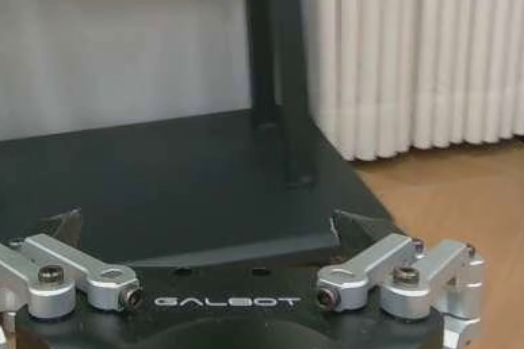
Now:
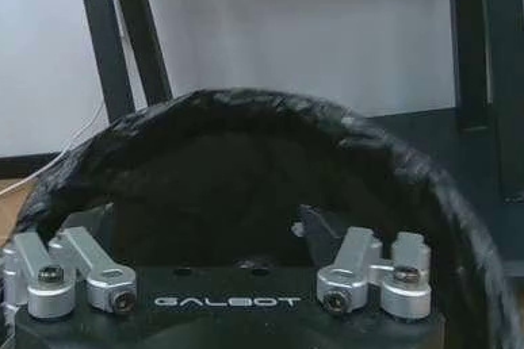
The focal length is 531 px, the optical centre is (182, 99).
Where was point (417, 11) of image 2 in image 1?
[216, 17]
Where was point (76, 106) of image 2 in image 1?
out of view
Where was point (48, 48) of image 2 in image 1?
out of view
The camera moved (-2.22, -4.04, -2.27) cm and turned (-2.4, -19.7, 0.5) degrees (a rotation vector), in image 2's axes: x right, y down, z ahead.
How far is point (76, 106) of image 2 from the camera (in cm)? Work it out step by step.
In image 1: out of view, so can't triangulate
Depth ≈ 119.1 cm
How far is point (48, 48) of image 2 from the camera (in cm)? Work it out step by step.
In image 1: out of view, so can't triangulate
Depth ≈ 114.7 cm
